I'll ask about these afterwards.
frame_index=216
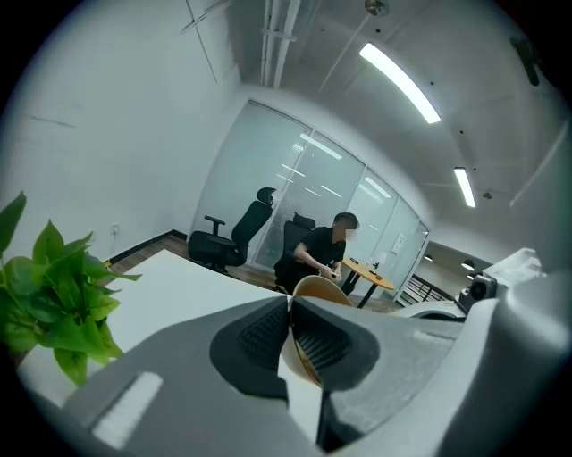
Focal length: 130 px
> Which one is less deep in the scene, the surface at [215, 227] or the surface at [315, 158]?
surface at [215, 227]
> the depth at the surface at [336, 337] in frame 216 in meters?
0.06
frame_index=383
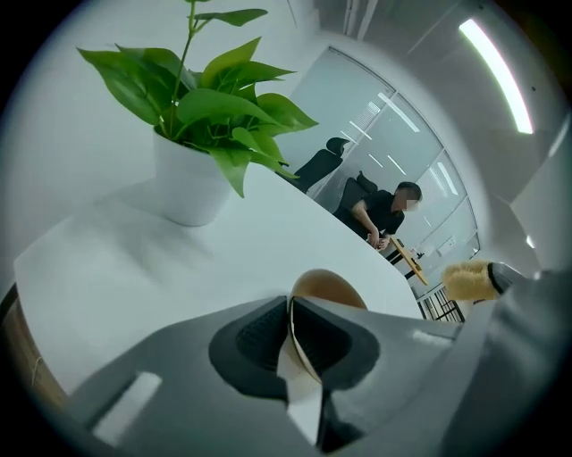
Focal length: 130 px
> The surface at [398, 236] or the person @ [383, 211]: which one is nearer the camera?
person @ [383, 211]
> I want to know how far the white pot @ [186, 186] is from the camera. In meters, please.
0.10
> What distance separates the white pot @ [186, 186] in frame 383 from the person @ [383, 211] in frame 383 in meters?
1.29
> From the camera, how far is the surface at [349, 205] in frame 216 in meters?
2.11
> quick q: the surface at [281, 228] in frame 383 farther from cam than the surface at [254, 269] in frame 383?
Yes
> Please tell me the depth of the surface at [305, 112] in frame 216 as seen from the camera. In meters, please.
1.66
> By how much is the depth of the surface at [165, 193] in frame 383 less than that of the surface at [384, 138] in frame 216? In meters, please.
1.80
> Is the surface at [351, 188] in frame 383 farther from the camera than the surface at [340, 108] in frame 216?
No
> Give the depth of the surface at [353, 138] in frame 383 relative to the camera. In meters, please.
1.48
